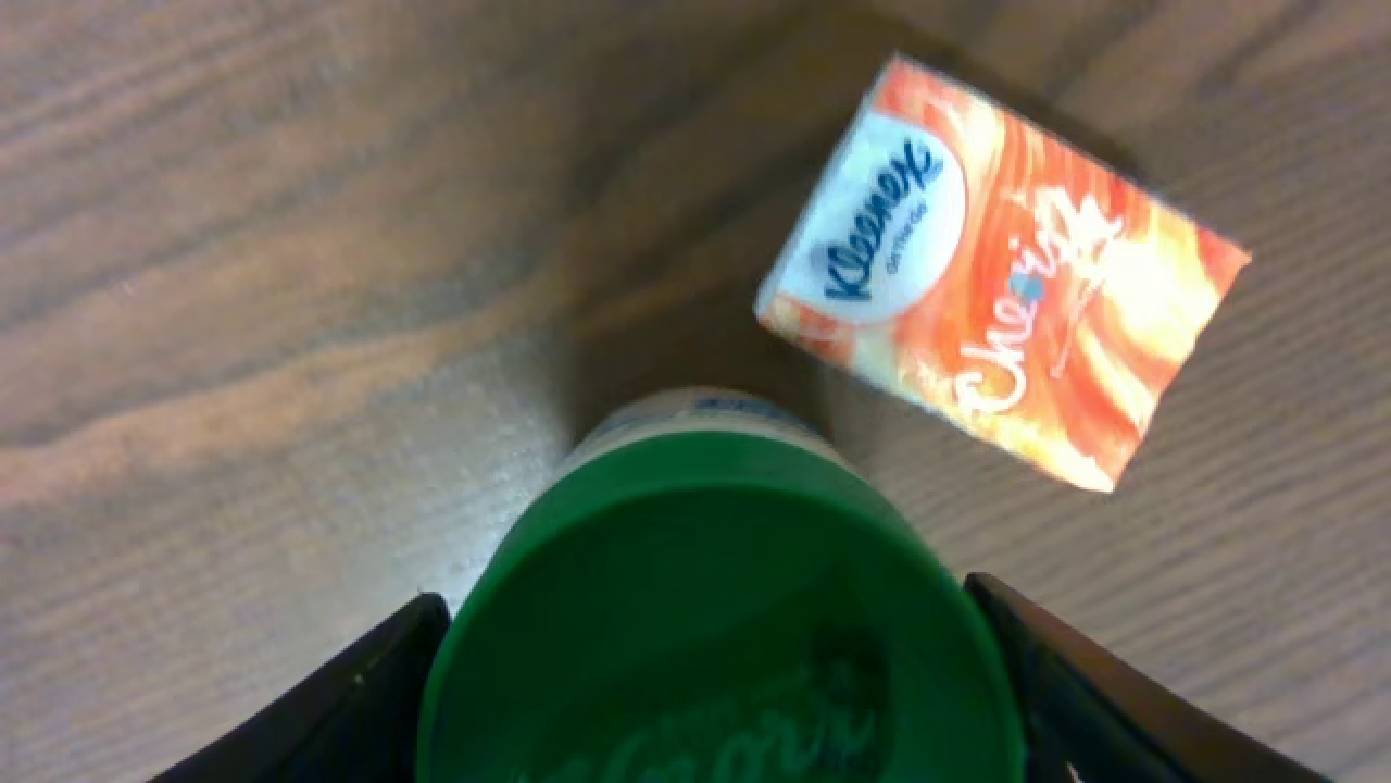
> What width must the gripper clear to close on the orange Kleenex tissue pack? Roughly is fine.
5 centimetres
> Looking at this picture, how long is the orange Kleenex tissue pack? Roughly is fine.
7 centimetres
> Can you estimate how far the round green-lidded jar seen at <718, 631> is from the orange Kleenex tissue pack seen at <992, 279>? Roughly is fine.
8 centimetres
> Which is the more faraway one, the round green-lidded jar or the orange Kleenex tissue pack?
the orange Kleenex tissue pack
